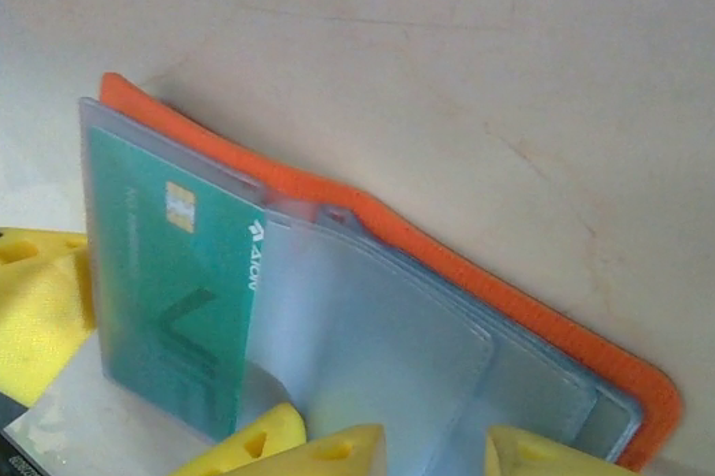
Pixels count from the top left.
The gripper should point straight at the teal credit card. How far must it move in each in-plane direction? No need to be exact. left: 0.06 metres, up: 0.02 metres
